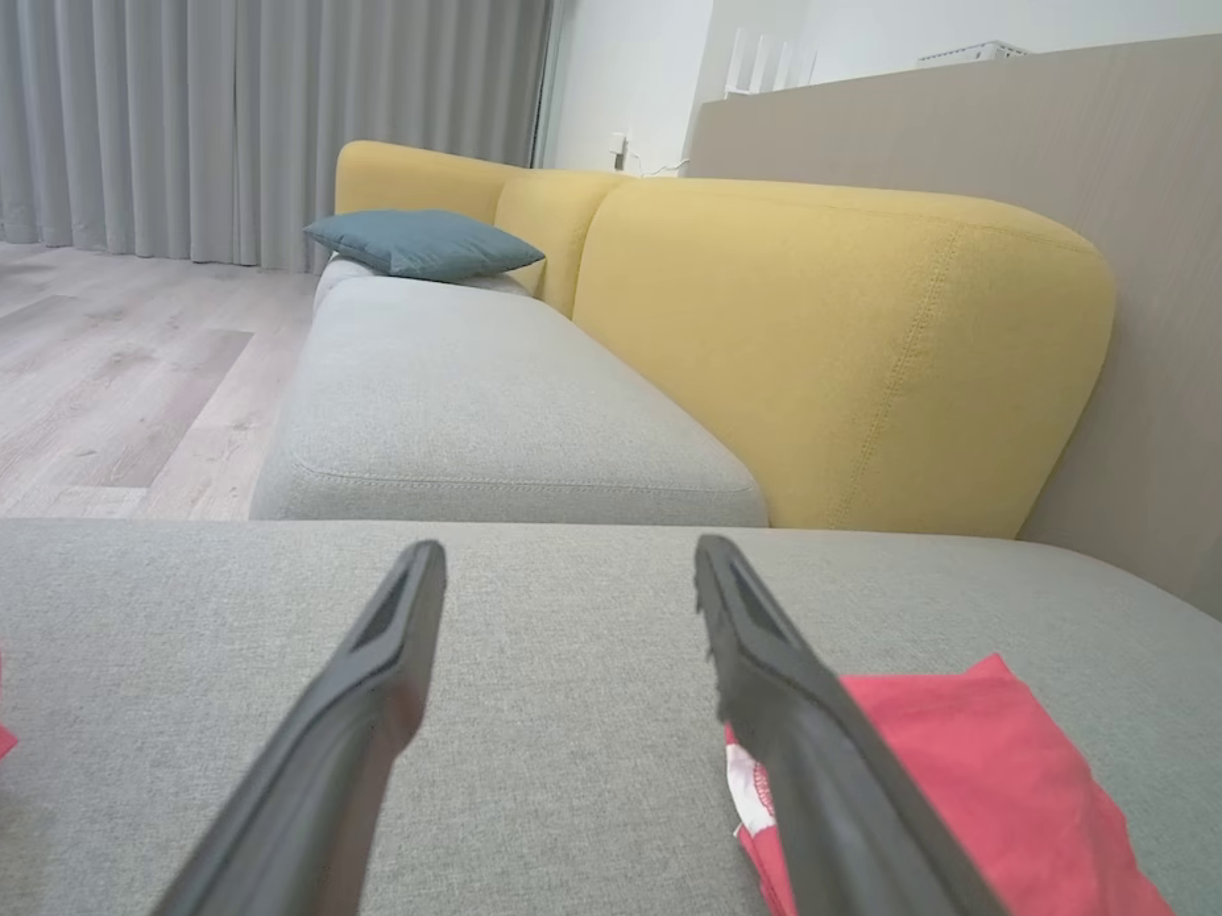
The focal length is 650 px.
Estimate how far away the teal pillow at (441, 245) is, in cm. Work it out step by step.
Physical span ≈ 55.4 cm
Edge pixels: (324, 245), (531, 245)
Span in the image = 531 - 324 = 207 px
Depth = focal length * physical span / span in the image = 650 * 55.4 / 207 = 174.0 cm
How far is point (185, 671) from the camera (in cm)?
29.1
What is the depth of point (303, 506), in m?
0.60
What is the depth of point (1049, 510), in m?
0.79
